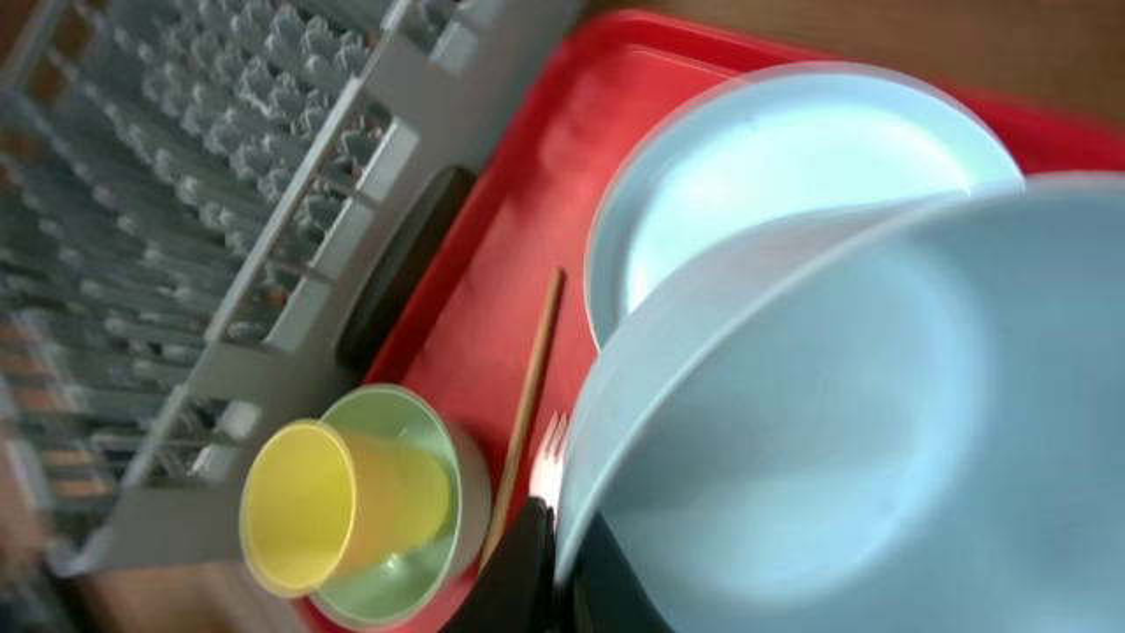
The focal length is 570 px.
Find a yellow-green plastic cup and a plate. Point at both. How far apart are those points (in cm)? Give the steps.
Yellow-green plastic cup: pixel (310, 526), depth ≈ 28.9 cm
Plate: pixel (818, 134), depth ≈ 26.4 cm
Gap across the image ≈ 31.3 cm
Depth gap = 28.9 - 26.4 = 2.5 cm
Total distance = √(gap across the image² + depth gap²) = √(31.3² + 2.5²) = 31.4 cm
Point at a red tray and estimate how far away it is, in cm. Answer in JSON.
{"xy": [642, 60], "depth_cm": 32.8}
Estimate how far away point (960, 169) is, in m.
0.233
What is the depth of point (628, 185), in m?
0.295
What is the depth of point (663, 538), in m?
0.130
